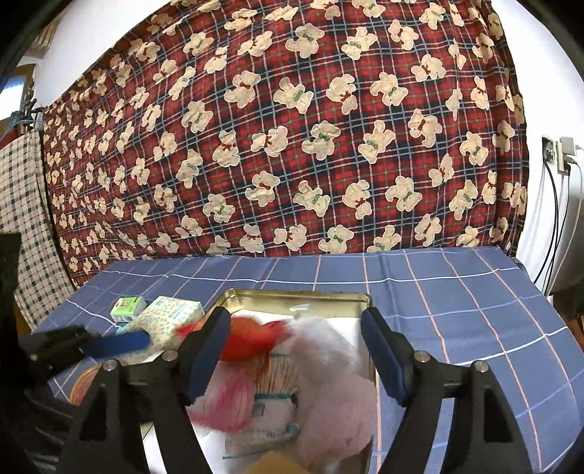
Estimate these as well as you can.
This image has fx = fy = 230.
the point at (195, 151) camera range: 40.2 cm
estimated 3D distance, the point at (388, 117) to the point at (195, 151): 39.0 cm
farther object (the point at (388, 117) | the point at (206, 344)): the point at (388, 117)
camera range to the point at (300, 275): 41.6 cm
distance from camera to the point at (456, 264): 35.9 cm
